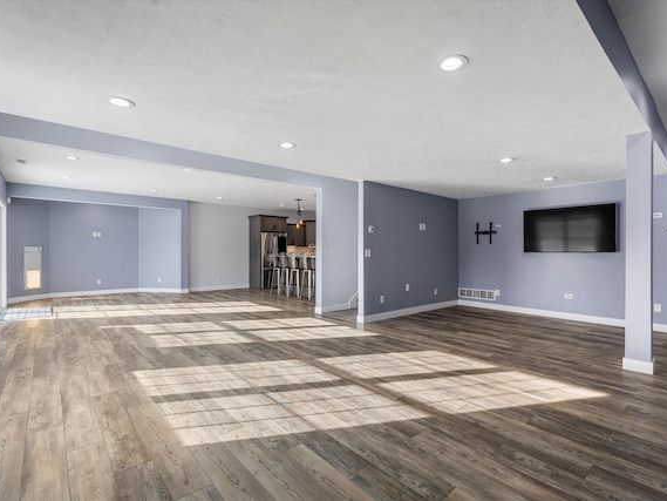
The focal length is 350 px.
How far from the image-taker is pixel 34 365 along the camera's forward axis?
3.70 metres

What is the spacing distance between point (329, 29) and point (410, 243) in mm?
5115

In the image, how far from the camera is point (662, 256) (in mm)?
4937

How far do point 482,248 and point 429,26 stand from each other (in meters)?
6.25

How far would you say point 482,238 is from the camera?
288 inches

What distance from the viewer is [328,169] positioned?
5227 mm

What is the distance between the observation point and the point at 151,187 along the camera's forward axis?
24.3 feet

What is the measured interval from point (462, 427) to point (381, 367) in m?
1.27

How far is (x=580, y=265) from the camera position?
5929mm

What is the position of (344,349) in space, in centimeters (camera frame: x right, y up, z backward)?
(13, -119, -424)

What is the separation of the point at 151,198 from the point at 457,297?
777 centimetres

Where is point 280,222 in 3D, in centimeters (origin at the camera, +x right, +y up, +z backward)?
(-165, 89, -1110)

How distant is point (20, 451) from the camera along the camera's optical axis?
2.12m

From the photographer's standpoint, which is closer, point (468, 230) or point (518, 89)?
point (518, 89)

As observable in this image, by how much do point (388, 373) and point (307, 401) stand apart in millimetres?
960

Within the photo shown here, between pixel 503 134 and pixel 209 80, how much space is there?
270cm

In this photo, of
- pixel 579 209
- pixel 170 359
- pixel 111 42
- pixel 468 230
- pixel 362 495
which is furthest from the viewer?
pixel 468 230

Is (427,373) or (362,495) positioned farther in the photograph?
(427,373)

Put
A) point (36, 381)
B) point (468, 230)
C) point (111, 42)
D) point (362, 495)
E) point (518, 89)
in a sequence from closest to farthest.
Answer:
1. point (362, 495)
2. point (111, 42)
3. point (518, 89)
4. point (36, 381)
5. point (468, 230)

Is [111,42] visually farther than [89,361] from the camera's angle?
No

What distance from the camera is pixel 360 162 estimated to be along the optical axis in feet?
15.4

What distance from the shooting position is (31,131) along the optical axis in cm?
335

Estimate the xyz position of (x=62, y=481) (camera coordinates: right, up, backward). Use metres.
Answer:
(-1.38, -1.18, -1.83)
